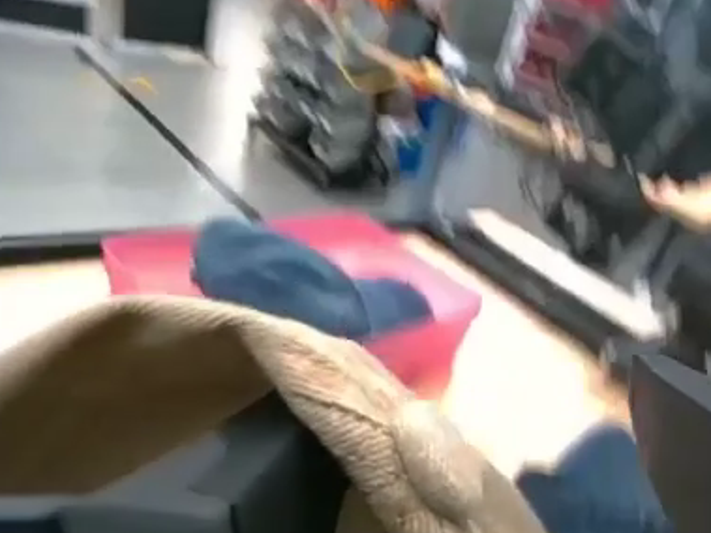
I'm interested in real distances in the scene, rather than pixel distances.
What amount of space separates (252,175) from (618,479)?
3.128 m

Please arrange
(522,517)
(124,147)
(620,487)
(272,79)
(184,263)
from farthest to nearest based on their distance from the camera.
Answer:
(272,79) → (124,147) → (184,263) → (620,487) → (522,517)

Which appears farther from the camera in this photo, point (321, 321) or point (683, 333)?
point (683, 333)

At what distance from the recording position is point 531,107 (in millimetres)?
2295

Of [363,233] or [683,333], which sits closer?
[683,333]

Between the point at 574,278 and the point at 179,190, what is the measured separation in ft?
8.222

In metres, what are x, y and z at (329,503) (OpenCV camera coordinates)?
(-0.004, 0.035, 0.090)

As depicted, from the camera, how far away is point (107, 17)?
4.186 m

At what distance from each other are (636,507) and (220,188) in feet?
9.537

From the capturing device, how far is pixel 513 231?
86.9cm

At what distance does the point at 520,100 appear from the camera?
7.730ft

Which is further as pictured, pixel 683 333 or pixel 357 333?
pixel 683 333

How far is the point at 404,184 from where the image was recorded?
3813 mm

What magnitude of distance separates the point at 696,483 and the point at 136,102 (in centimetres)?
429.1

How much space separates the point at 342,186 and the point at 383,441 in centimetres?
354.2

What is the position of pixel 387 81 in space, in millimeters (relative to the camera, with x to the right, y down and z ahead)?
(171, -941, 3119)

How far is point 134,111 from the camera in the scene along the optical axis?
3.818 metres

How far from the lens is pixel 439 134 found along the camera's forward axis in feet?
10.460

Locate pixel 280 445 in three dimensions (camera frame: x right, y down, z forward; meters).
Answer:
(-0.008, 0.021, 0.072)

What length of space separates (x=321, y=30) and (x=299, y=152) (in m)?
0.676

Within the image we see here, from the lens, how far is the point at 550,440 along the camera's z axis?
478mm

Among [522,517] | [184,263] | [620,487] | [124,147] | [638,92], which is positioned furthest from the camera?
[124,147]

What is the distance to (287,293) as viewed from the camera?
0.427 meters
